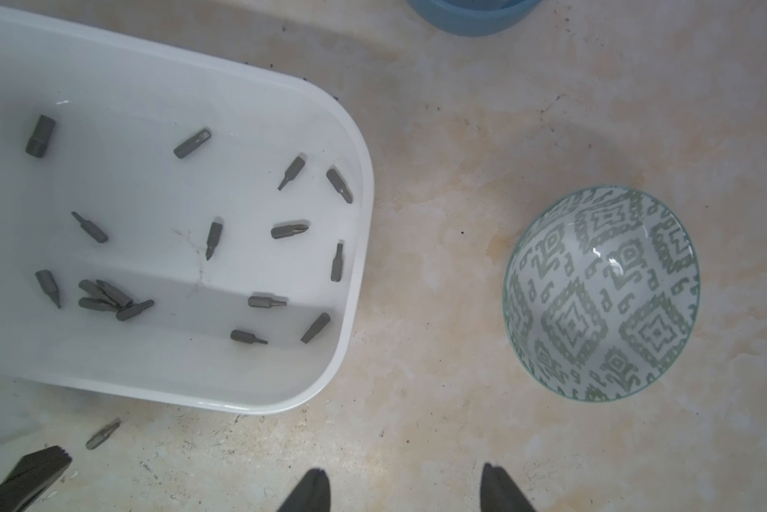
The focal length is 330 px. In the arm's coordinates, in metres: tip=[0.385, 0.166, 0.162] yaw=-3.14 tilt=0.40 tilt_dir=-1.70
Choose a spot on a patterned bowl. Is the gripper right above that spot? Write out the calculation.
Patterned bowl: at (603, 269)
Going straight down, the gripper lands at: (398, 339)
Gap right in the picture ≈ 0.146 m
Gap up in the picture ≈ 0.050 m
Picture right, in the arm's axes = (cos(yaw), sin(yaw)) = (cos(-3.14), sin(-3.14)) = (-1.000, -0.002)
Picture up, in the arm's axes = (-sin(yaw), cos(yaw)) = (0.002, -1.000)
Move = gap right × picture right + gap up × picture up = 0.146 × (-1.000, -0.002) + 0.050 × (0.002, -1.000) = (-0.146, -0.050) m
Target = tip + move = (0.385, 0.166) + (-0.146, -0.050) = (0.239, 0.116) m
Distance to move = √((-0.146)² + (-0.050)²) = 0.154 m
Lined up (within 0.02 m)? 0.154 ≥ 0.02, so no
